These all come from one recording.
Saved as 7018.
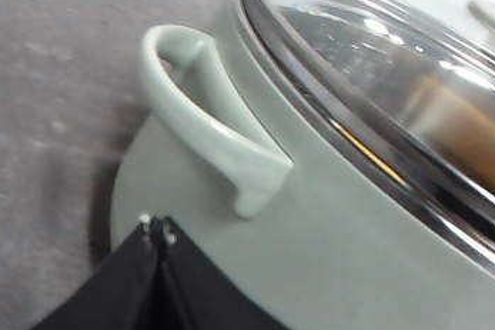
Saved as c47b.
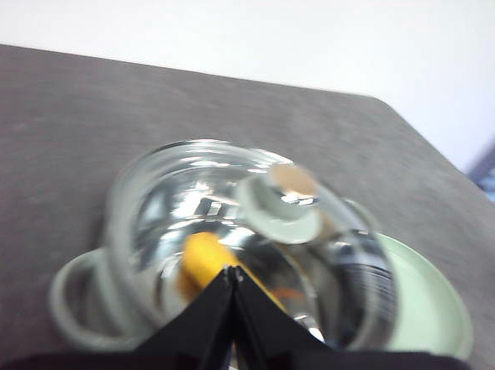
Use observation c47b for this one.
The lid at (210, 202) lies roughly 258 mm from the fingertips.
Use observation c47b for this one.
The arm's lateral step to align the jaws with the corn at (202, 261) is 22 mm left.
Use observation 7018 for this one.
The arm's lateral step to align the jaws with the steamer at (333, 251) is 50 mm right.
